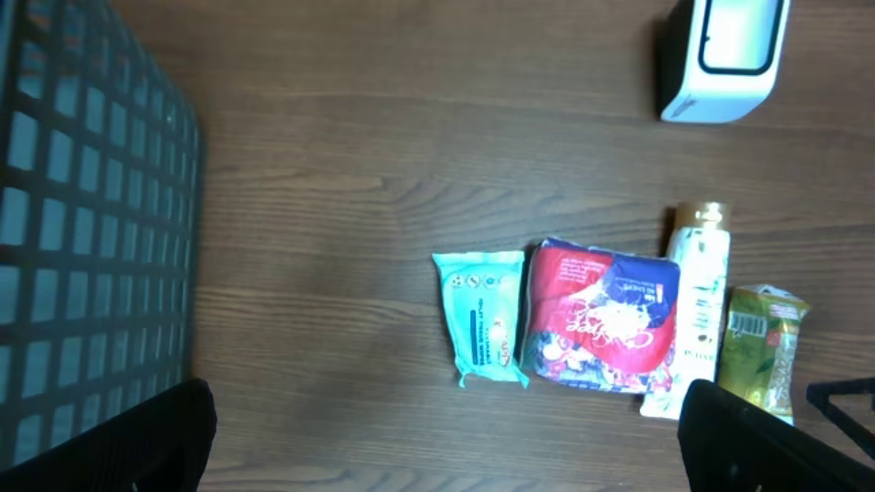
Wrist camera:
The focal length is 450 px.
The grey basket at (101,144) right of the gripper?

No.

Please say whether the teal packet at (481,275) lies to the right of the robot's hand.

Yes.

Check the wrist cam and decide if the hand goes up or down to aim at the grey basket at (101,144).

Up from the camera's view.

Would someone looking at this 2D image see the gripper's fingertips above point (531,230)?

No.

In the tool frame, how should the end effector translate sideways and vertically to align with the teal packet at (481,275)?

Move 4.0 centimeters to the right and 13.6 centimeters down.

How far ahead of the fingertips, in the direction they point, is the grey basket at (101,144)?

19.1 centimeters in the pointing direction.

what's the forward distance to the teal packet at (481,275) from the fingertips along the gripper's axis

29.6 centimeters along the approach axis.

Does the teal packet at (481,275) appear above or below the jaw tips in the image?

The teal packet at (481,275) appears above the jaw tips in the image.

